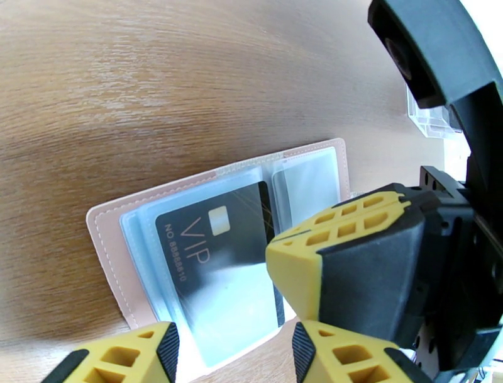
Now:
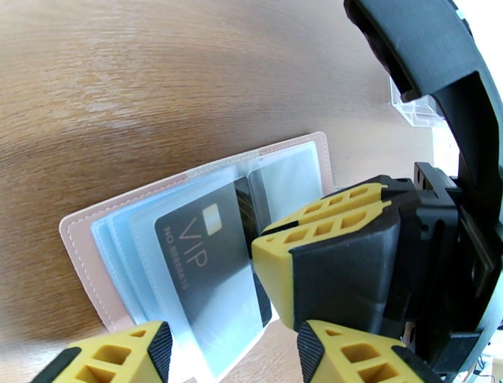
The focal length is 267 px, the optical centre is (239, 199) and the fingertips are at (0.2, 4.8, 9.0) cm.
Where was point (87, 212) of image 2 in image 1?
[115, 204]
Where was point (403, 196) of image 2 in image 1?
[422, 196]
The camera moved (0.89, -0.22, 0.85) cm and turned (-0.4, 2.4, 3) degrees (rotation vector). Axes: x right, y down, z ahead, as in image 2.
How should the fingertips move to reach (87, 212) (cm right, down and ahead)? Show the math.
In image 1: (115, 204)
Lens distortion: too large to triangulate
Depth by eye ≈ 9.0 cm
Right of the camera ≈ -5.9 cm
Down from the camera ≈ 0.5 cm
Offset = (right, down, depth) - fingertips = (-5.9, 0.5, 9.0) - (0.2, 4.8, 9.0) = (-6.1, -4.3, 0.0) cm
Between the fingers? no
